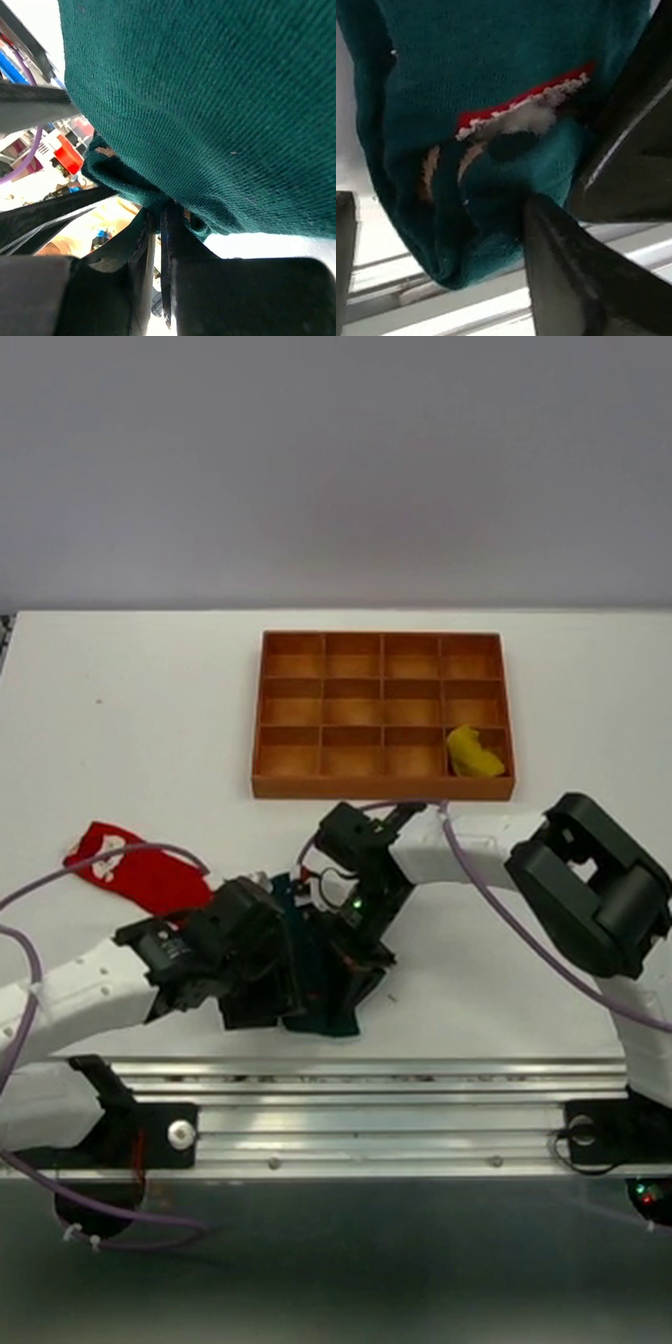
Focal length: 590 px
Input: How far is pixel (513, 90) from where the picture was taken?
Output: ~15.0 centimeters
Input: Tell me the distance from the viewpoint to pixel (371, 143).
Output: ~14.9 centimeters
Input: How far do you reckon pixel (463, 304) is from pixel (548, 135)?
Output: ~9.4 centimeters
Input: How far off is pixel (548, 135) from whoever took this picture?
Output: ~15.8 centimeters
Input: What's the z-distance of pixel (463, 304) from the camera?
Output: ~22.5 centimeters
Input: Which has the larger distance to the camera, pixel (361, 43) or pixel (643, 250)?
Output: pixel (643, 250)
